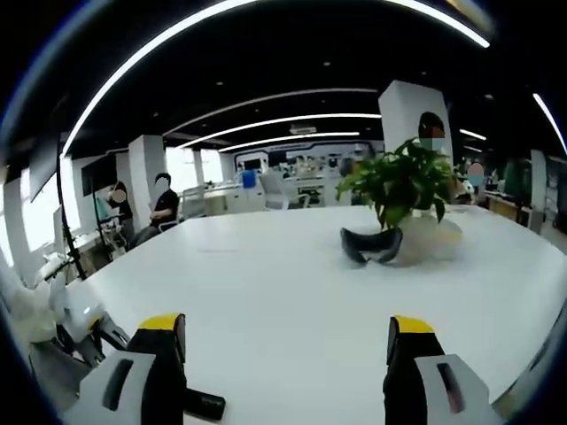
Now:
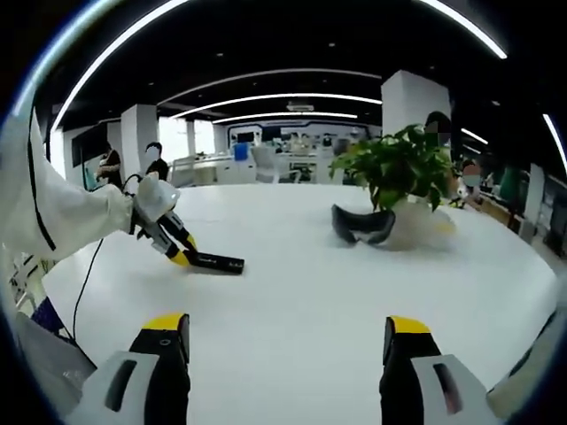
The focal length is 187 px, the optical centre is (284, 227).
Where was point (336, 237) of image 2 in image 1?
[346, 259]
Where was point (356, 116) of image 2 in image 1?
[358, 133]
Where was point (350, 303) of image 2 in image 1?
[362, 322]
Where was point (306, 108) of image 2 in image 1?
[308, 130]
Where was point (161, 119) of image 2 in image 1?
[168, 149]
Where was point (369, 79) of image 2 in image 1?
[366, 94]
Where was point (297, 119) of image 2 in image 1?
[301, 141]
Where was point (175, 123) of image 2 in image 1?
[182, 153]
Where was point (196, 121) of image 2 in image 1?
[202, 151]
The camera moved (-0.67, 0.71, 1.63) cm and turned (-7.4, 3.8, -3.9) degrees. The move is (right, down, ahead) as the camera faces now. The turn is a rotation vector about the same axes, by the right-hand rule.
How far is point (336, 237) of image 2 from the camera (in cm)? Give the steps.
In image 1: (346, 259)
Lens distortion: small
With the camera's turn undone = (346, 259) rotated by (7.4, -3.8, 3.9) degrees = (330, 238)
Disparity in x = 330 - 336 = -6 px, too small to triangulate
Depth ≈ 49.0 cm
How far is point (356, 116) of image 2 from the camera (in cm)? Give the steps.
In image 1: (358, 133)
Lens distortion: too large to triangulate
Depth ≈ 440.5 cm
